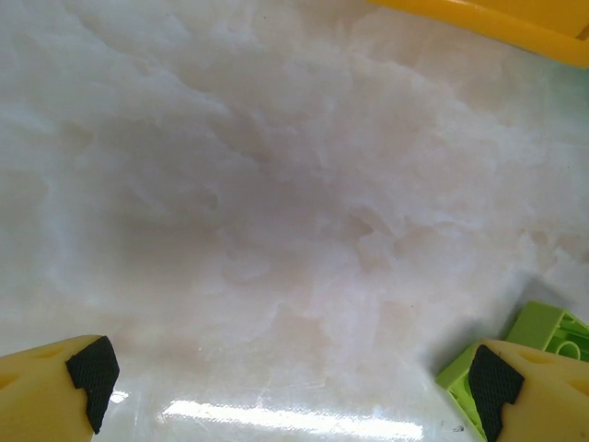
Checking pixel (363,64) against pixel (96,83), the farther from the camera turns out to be pixel (363,64).
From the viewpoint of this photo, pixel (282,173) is 6.1 inches away.
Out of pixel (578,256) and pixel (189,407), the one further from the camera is pixel (578,256).
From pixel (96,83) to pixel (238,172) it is 2.6 inches.
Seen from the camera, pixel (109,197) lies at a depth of 5.6 inches.
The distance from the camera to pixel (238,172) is 6.0 inches.
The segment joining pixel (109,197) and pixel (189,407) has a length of 3.6 inches.
